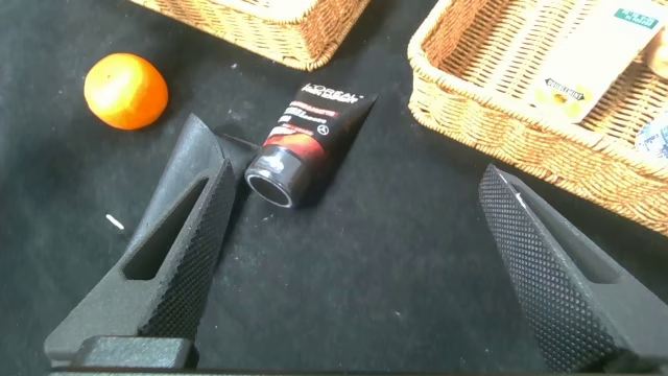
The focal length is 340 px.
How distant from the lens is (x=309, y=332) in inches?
10.00

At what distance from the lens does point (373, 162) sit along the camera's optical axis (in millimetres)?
290

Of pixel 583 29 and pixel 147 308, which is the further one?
pixel 583 29

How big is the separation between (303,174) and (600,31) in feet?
0.76

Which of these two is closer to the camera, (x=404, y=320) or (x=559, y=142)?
(x=559, y=142)

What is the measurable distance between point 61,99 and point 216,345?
1.182ft

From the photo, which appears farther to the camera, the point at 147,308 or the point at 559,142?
the point at 559,142

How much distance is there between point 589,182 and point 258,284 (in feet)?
0.83

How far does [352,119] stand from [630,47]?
197 millimetres

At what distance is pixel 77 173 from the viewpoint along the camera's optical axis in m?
0.36

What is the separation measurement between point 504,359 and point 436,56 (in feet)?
0.75

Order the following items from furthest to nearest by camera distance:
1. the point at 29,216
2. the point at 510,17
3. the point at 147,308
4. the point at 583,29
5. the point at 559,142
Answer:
the point at 29,216
the point at 510,17
the point at 583,29
the point at 559,142
the point at 147,308

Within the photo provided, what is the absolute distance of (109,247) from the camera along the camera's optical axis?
318mm

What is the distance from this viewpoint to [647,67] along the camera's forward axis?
0.845ft

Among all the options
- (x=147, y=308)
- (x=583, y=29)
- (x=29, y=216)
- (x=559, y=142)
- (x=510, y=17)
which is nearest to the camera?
(x=147, y=308)

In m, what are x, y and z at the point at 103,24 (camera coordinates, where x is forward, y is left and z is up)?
(0.443, 0.301, 0.220)

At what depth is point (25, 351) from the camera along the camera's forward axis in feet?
0.98

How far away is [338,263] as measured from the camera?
267 mm

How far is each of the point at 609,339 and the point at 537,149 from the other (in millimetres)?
198

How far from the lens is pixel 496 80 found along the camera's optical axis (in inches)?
11.30

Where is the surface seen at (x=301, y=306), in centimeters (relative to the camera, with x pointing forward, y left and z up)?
(26.2, 2.4, -8.9)

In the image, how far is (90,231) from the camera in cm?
32.9

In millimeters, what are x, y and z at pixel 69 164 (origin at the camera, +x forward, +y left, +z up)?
(366, 286, 29)
